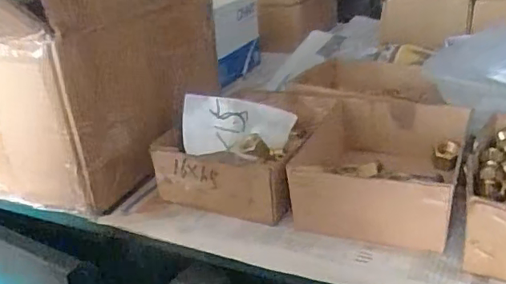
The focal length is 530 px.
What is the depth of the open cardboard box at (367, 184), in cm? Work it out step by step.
Opposite edges: (286, 165), (453, 195)
True size ≈ 14.2 cm
Apparent size = sqrt((453 - 286)^2 + (195 - 165)^2) = 170 px
Distance from the camera = focal length * true size / apparent size = 530 * 14.2 / 170 = 44.3 cm
